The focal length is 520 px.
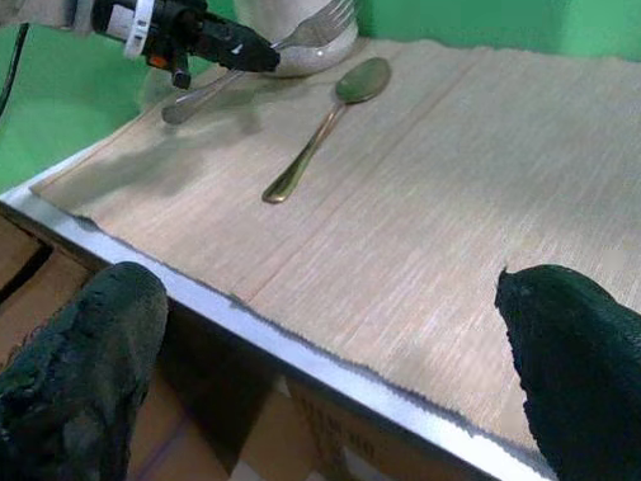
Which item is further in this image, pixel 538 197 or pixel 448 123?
pixel 448 123

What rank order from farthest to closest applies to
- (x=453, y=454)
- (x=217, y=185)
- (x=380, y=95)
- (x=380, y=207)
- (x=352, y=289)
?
(x=380, y=95) > (x=217, y=185) > (x=380, y=207) > (x=352, y=289) > (x=453, y=454)

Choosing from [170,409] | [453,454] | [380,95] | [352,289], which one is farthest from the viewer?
[170,409]

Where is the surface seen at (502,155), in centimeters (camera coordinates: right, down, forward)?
(12.0, -5.6, 34.7)

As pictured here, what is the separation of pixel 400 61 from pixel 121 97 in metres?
0.26

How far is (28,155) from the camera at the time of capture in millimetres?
437

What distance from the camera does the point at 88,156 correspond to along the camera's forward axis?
456mm

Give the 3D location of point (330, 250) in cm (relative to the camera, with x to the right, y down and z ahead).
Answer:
(0.6, 0.6, 30.9)

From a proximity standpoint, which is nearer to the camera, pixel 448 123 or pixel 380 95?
pixel 448 123

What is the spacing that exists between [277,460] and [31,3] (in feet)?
2.56

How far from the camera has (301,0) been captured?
17.38 inches

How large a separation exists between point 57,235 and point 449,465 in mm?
322

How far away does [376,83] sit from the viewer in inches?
17.05

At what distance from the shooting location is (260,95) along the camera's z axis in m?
0.47

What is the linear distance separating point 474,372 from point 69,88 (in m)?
0.40

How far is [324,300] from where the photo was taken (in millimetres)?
281

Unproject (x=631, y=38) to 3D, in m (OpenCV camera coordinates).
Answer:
(0.226, -0.147, 0.384)

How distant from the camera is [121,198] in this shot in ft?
1.30

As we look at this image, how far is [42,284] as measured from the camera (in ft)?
1.99

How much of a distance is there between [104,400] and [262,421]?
886 millimetres

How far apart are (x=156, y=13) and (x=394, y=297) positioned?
242mm

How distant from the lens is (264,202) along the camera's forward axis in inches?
14.04

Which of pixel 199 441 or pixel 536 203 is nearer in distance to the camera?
pixel 536 203
